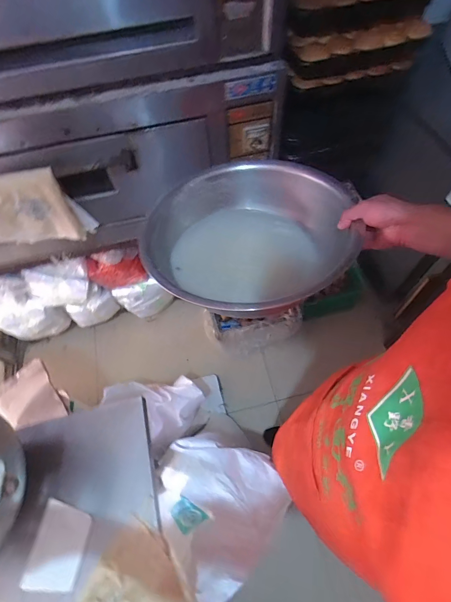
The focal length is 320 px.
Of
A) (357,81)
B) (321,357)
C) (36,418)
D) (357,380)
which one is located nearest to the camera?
(357,380)

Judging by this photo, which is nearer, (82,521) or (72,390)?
(82,521)

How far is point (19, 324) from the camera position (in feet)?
4.372

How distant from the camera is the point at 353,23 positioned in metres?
1.099

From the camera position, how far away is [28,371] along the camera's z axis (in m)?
1.148

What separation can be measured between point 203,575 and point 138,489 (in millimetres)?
272

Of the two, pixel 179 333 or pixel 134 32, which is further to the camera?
pixel 179 333

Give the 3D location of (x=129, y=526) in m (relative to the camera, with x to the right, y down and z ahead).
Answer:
(-0.177, 0.415, 0.593)

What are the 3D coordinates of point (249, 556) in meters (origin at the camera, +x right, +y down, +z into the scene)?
(0.057, 0.598, 0.753)

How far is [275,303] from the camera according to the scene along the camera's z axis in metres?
0.439

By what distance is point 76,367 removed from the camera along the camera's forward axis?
1717mm

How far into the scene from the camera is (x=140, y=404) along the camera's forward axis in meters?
0.702

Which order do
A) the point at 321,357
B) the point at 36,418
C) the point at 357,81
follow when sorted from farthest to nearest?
the point at 321,357
the point at 357,81
the point at 36,418

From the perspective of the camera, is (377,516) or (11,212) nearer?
(377,516)

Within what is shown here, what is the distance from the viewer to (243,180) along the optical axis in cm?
66.5

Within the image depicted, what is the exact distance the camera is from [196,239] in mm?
632

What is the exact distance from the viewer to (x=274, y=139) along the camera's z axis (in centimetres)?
104.2

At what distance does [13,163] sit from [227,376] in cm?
110.3

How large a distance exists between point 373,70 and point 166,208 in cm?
101.7

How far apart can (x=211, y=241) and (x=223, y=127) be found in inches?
18.43

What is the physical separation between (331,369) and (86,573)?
118.6cm

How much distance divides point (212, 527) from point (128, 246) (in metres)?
0.935

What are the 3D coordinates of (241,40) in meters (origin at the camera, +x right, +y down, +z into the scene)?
(0.038, -0.621, 0.768)
